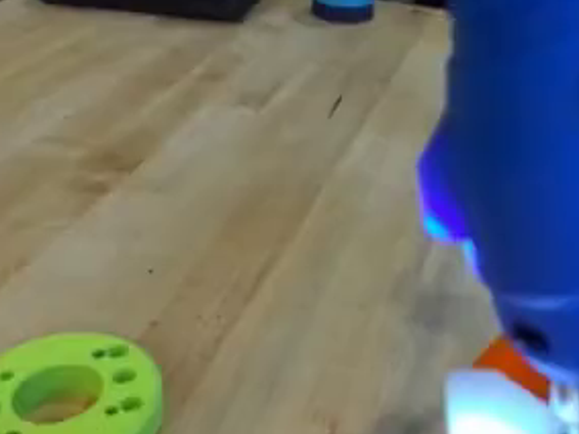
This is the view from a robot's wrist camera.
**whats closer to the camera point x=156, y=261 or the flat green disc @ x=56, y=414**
The flat green disc @ x=56, y=414.

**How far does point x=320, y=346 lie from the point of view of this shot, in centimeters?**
40.9 cm.

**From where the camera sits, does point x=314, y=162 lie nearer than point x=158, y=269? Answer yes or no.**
No.

